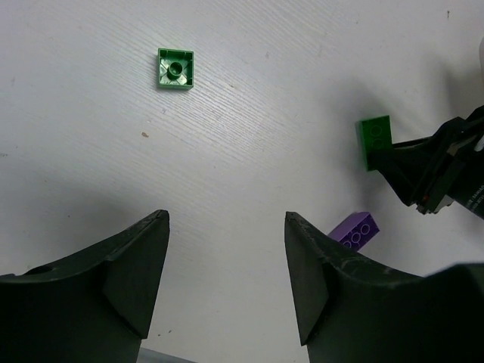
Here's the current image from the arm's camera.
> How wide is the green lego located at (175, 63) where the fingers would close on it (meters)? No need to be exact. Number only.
0.03
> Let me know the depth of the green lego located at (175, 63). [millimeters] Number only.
272
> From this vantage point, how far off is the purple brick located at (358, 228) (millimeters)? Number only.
361
